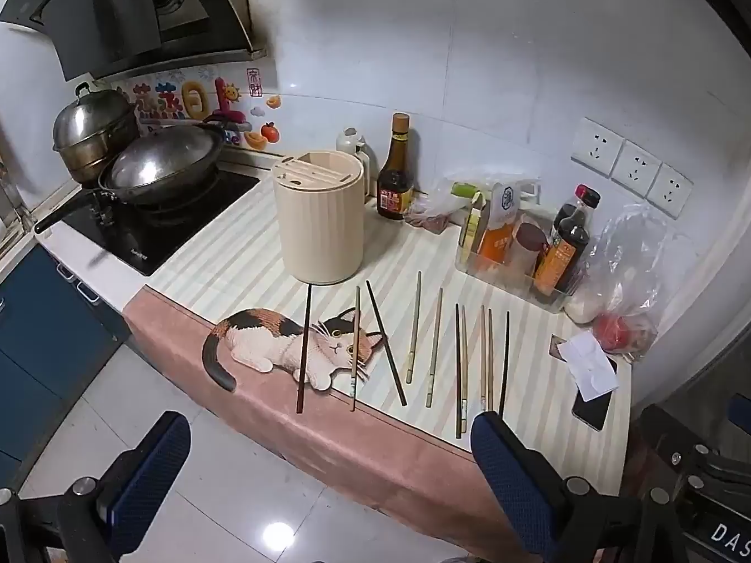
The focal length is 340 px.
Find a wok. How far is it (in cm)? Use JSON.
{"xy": [163, 165], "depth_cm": 67.6}
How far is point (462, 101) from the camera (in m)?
0.524
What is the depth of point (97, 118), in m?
0.716
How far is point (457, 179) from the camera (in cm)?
63.7
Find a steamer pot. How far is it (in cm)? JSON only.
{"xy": [90, 129], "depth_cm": 71.3}
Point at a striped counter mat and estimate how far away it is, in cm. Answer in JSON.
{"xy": [226, 265], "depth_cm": 67.7}
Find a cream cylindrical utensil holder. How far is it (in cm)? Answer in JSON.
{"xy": [321, 217], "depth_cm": 51.1}
